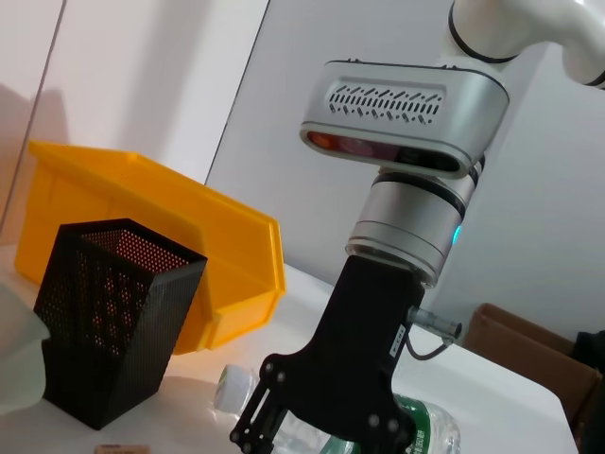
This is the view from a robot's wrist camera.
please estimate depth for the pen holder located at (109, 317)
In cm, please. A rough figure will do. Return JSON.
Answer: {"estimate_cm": 35}
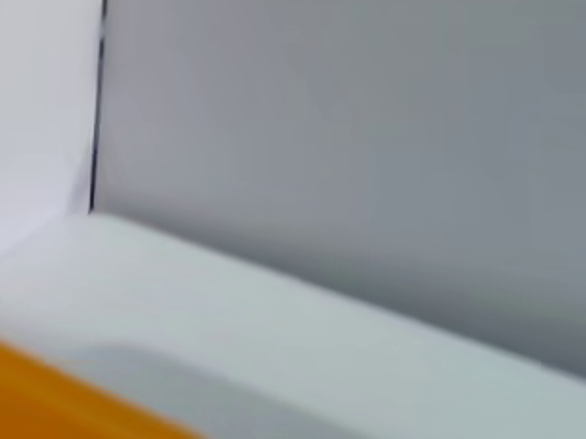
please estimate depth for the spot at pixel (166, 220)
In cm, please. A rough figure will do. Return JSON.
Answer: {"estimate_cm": 74}
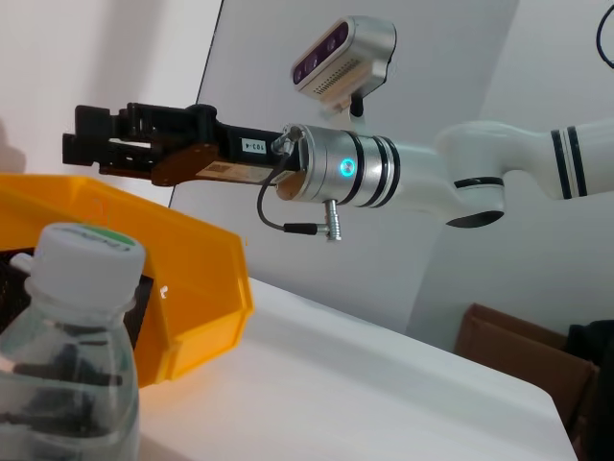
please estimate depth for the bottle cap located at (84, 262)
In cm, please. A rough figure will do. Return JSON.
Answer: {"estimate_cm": 17}
